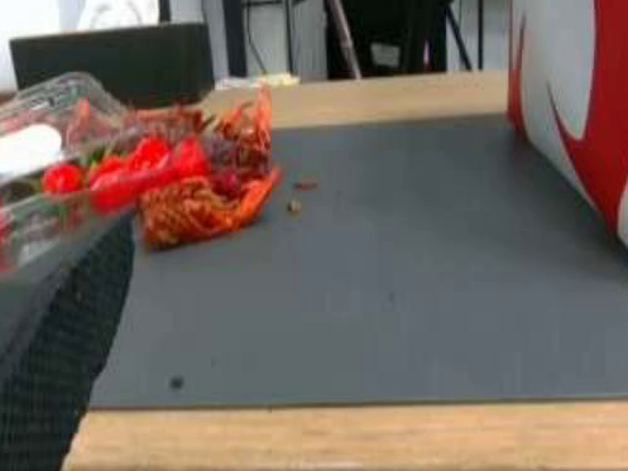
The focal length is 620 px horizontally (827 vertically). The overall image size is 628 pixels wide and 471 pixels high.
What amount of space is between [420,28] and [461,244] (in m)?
1.991

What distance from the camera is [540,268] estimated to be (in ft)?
0.981

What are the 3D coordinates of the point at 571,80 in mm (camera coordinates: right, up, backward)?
(147, 66, -339)

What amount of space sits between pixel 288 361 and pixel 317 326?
0.085 ft

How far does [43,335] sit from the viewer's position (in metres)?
0.088

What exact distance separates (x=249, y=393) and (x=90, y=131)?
353 millimetres

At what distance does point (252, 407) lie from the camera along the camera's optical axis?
0.234 meters

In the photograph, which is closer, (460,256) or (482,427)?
(482,427)

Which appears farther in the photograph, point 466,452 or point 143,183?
point 143,183

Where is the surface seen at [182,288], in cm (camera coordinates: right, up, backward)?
(-6.9, -2.1, -32.4)

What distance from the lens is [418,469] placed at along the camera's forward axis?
7.79 inches

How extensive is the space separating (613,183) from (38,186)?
0.370m

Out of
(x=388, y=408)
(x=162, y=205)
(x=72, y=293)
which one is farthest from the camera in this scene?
(x=162, y=205)

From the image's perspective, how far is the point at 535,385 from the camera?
0.732ft

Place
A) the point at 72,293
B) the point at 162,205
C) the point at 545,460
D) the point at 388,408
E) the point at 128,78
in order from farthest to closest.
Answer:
the point at 128,78 > the point at 162,205 > the point at 388,408 > the point at 545,460 > the point at 72,293

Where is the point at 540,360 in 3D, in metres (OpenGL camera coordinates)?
(0.088, -0.036, -0.235)

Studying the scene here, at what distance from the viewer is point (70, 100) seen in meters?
0.557

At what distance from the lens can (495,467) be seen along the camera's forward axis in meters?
0.194

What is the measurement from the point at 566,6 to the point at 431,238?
0.406ft

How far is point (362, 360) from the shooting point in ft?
0.819

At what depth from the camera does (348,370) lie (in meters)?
0.246

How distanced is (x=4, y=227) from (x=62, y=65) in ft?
1.516

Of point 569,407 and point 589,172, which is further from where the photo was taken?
point 589,172
